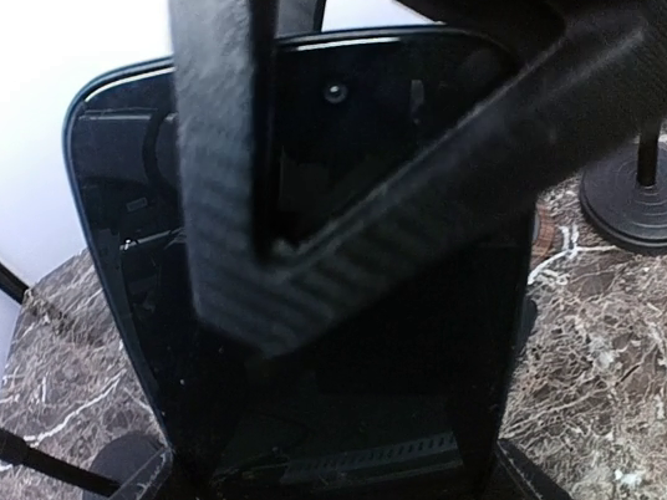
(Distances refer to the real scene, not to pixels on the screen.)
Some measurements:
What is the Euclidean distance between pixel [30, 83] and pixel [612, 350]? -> 70.0 centimetres or so.
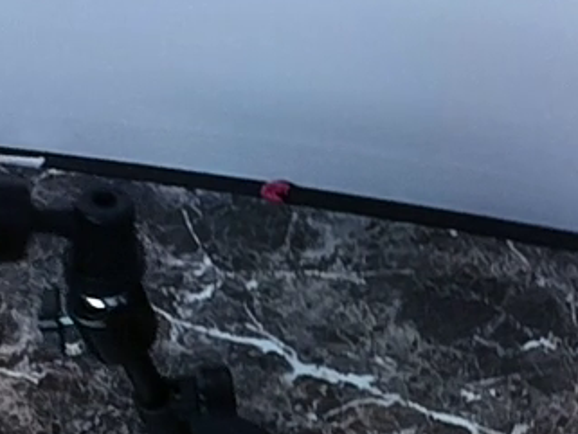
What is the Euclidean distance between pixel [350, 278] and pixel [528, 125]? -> 17.8 centimetres or so.
